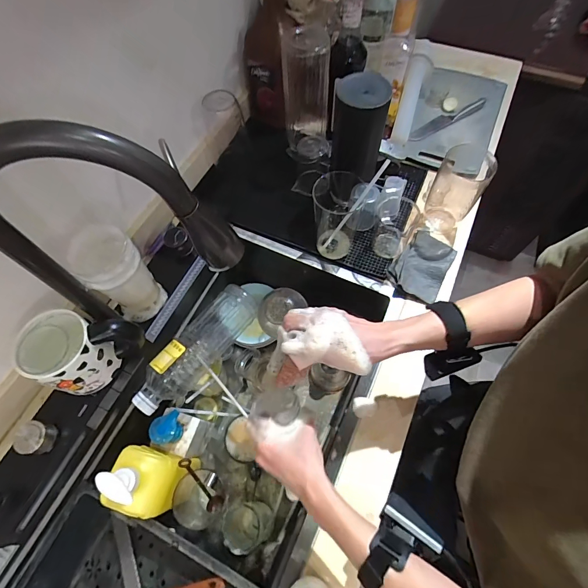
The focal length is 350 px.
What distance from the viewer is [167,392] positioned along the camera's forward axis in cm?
56.6

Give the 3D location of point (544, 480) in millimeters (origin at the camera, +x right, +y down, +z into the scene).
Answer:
(216, 161, 300)

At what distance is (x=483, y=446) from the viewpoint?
356 mm

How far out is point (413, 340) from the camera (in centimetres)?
41.1

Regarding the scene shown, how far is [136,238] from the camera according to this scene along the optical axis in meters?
0.657

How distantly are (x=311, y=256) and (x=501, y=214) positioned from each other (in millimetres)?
918

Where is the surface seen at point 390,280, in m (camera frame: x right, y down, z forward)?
(0.180, -0.026, 0.650)

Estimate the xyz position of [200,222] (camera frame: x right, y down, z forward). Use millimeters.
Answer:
(-100, -77, 373)

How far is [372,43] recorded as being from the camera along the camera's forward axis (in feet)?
2.283

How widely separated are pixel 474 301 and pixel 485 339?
0.047 meters

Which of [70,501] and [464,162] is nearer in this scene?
[70,501]

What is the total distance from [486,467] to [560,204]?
45.72 inches

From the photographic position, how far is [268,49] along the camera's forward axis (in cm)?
67.4

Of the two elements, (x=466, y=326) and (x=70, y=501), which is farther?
(x=70, y=501)

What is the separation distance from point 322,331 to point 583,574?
27.9cm

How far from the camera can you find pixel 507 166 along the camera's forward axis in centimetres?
105.9

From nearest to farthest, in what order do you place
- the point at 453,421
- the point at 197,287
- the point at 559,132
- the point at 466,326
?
the point at 466,326 < the point at 453,421 < the point at 197,287 < the point at 559,132

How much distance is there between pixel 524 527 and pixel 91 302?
551 mm

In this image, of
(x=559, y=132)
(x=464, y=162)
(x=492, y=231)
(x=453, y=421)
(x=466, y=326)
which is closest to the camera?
(x=466, y=326)

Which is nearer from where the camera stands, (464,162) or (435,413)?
(435,413)

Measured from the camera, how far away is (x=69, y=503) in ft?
1.722

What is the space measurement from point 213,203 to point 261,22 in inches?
13.24

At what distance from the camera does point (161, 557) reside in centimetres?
55.2
